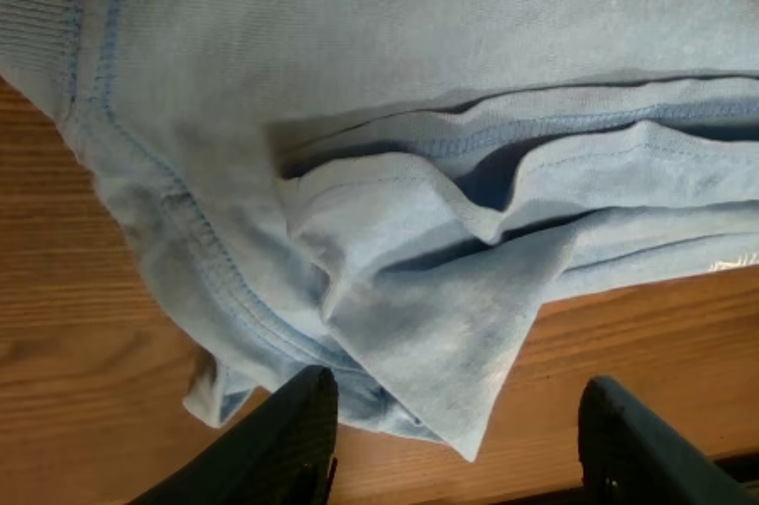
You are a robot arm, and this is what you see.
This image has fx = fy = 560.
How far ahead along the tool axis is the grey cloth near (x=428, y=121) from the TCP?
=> Around 0.078m to go.
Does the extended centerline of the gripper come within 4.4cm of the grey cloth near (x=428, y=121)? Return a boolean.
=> true
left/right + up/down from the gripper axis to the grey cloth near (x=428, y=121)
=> It's 0.009m to the left and 0.023m up in the gripper's frame.
